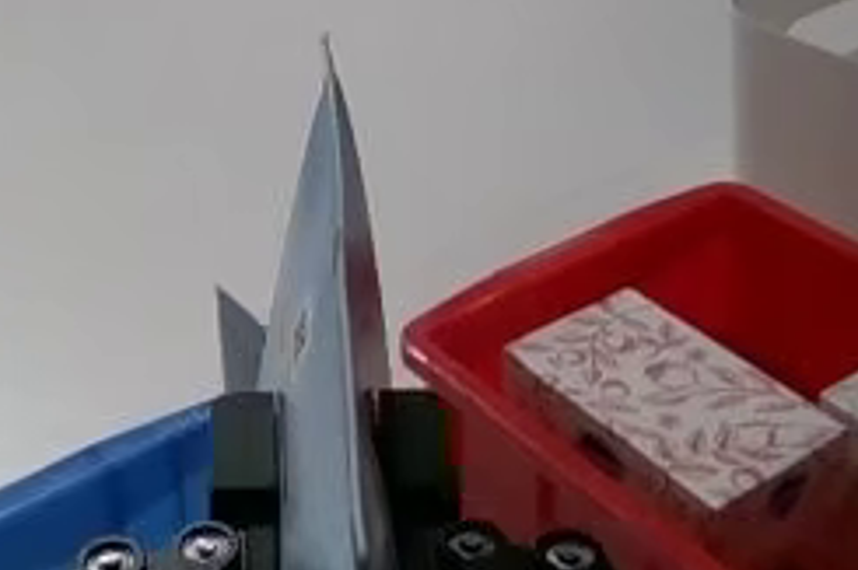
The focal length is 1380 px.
- how long is the white leafy-patterned box at pixel (702,431)
(Unit: centimetres) A rough figure will do. Number only.
= 9
